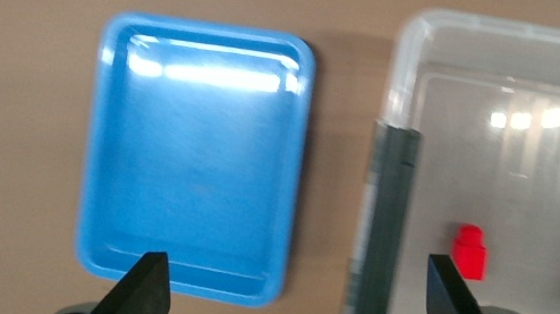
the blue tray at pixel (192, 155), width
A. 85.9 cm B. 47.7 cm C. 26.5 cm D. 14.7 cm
C
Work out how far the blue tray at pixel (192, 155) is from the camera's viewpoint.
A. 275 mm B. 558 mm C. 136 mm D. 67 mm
B
